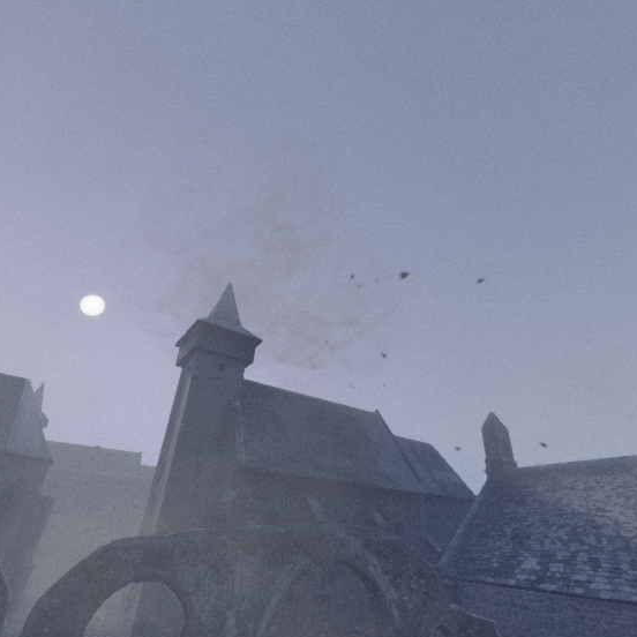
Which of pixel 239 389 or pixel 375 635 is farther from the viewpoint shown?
pixel 239 389

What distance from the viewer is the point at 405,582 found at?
15.6 m

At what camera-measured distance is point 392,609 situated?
48.6ft

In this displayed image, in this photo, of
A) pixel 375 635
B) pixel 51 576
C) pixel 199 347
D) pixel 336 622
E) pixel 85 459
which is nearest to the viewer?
pixel 375 635

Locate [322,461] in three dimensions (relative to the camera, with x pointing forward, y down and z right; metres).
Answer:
(21.53, 8.54, 0.27)

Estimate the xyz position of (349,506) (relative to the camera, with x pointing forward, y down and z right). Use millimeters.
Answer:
(20697, 10791, 1766)

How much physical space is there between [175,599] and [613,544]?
19.8 metres

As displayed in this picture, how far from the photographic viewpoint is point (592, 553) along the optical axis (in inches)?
638

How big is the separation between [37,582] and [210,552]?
26.9 m

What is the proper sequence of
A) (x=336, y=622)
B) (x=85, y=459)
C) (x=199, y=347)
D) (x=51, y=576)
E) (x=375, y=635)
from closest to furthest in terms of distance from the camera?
(x=375, y=635) < (x=336, y=622) < (x=199, y=347) < (x=51, y=576) < (x=85, y=459)

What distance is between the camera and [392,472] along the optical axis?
79.2 feet

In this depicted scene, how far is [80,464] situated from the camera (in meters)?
47.0

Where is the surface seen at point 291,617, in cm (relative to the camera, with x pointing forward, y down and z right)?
(1669, 1383, -121)

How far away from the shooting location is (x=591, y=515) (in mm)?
18075

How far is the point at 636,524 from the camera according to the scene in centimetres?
1624

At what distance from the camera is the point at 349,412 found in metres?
28.2

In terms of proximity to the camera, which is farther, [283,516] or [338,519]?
[338,519]

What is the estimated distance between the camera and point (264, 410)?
75.8 ft

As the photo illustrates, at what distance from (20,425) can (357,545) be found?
2019 centimetres

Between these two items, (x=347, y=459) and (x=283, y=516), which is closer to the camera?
(x=283, y=516)

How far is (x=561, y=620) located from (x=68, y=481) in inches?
1598

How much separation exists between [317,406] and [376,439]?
16.3ft

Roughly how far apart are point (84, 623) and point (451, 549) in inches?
735
